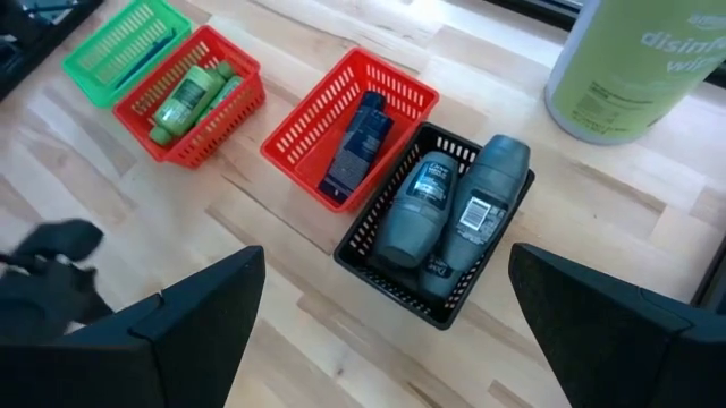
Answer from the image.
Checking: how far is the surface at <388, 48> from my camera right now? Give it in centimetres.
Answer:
The surface at <388, 48> sits about 44.7 cm away.
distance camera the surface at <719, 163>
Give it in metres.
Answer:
Depth: 0.331 m.
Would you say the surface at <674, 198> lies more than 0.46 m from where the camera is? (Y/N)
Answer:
N
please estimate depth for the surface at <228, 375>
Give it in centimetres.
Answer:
Around 8.3 cm.
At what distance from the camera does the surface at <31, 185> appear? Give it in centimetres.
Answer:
Its depth is about 48.2 cm.
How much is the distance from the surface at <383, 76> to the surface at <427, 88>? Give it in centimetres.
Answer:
Close to 5.5 cm.
